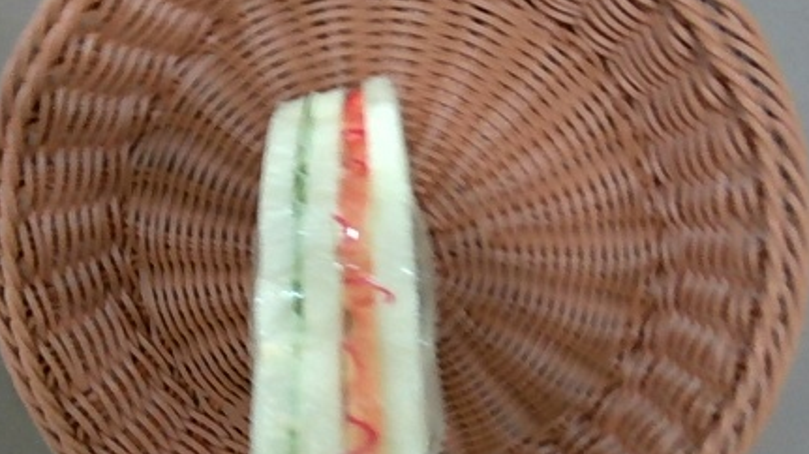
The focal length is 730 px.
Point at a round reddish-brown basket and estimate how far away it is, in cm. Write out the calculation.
Location: (609, 154)
Opposite edges: (33, 414), (757, 30)
Span in the image = sqrt((757 - 33)^2 + (414 - 30)^2) = 820 px
Physical span ≈ 29.0 cm
Depth = focal length * physical span / span in the image = 730 * 29.0 / 820 = 25.8 cm
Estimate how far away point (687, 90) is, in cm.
24.8
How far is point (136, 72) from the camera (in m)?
0.277
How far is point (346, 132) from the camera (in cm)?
25.3
